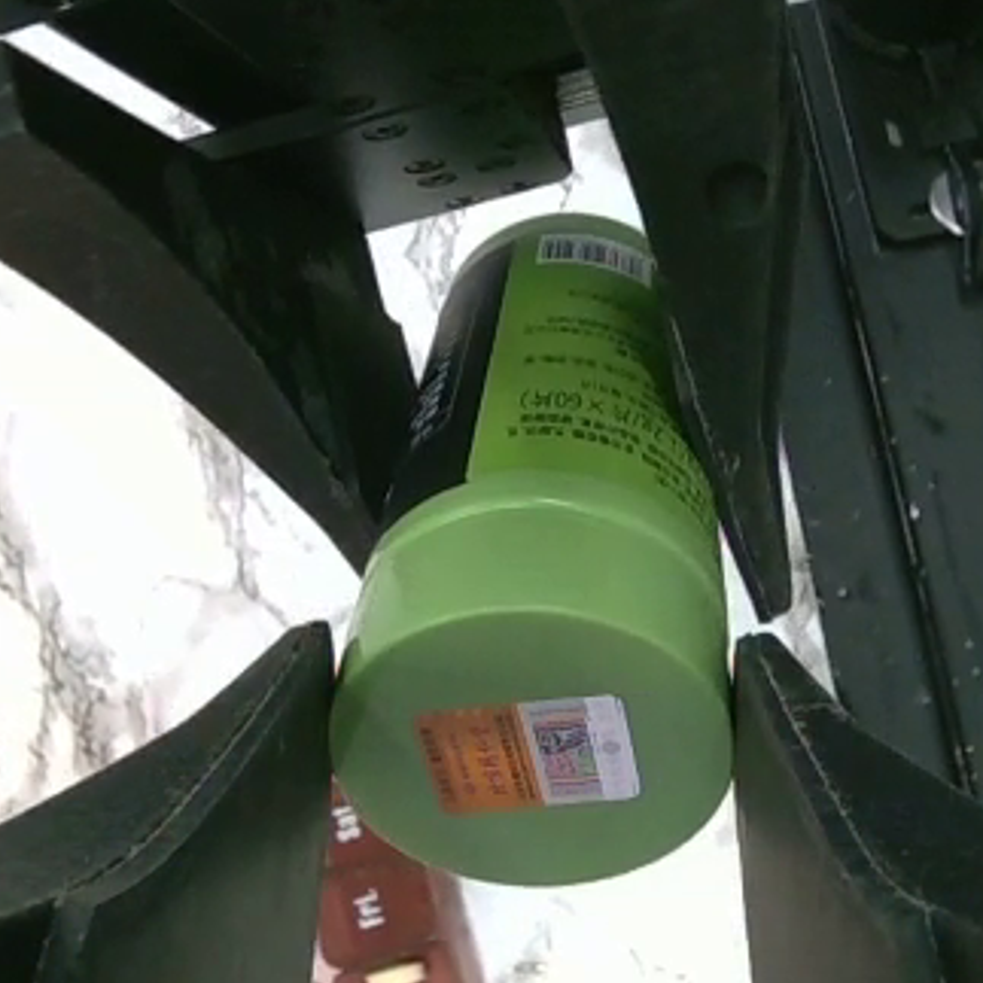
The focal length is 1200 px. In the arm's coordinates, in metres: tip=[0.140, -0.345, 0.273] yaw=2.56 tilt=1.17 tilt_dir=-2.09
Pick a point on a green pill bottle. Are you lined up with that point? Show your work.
Green pill bottle: at (534, 722)
Where the gripper would land if lowered straight down: (541, 666)
Offset right in the image ≈ 0.001 m
Offset up in the image ≈ -0.008 m
Image right, in the arm's axes = (cos(yaw), sin(yaw)) = (cos(2.56), sin(2.56)) = (-0.836, 0.549)
Image up, in the arm's axes = (-sin(yaw), cos(yaw)) = (-0.549, -0.836)
Move = offset right * image right + offset up * image up = 0.001 * (-0.836, 0.549) + (-0.008) * (-0.549, -0.836) = (0.004, 0.007) m
New position = tip + move = (0.140, -0.345) + (0.004, 0.007) = (0.144, -0.338) m
Length of the move = sqrt(0.004^2 + 0.007^2) = 0.008 m
Lined up (within 0.02 m)? 0.008 < 0.02, so yes
